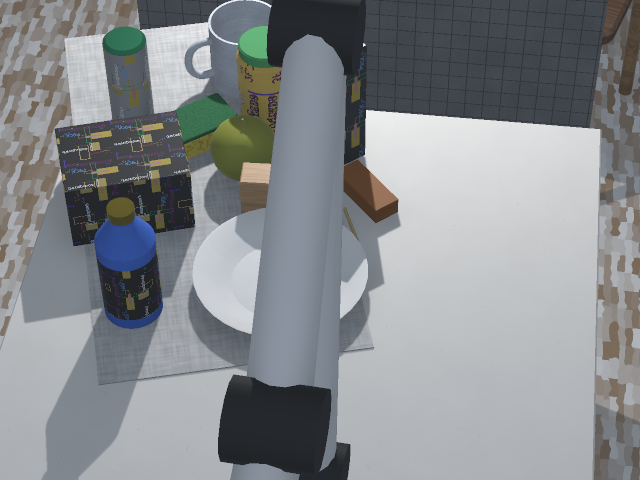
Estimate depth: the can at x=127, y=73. Depth: 2.0 m.
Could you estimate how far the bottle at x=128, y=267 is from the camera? 1.8 m from the camera.
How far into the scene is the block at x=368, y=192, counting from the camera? About 2.0 m.
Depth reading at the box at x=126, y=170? Somewhere near 1.9 m.
